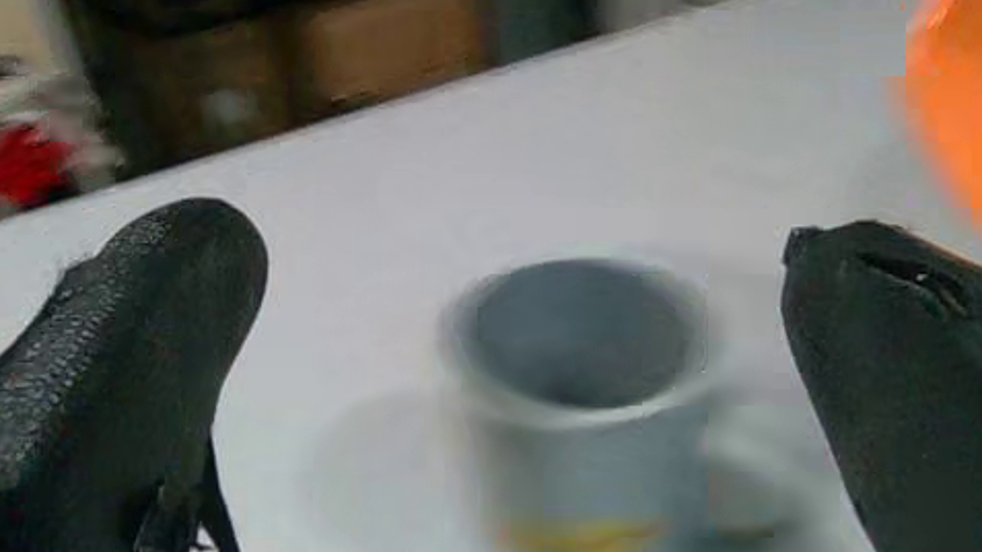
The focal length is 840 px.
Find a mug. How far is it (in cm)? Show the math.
Location: (598, 493)
Endpoints: (479, 458), (714, 402)
Size in pixels = sqrt((714 - 479)**2 + (458 - 402)**2) = 242 px
True size ~ 6.8 cm
Distance = focal length * true size / size in pixels = 840 * 6.8 / 242 = 23.6 cm
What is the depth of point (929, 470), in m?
0.07
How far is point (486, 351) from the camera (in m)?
0.28
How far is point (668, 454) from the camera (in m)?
0.23
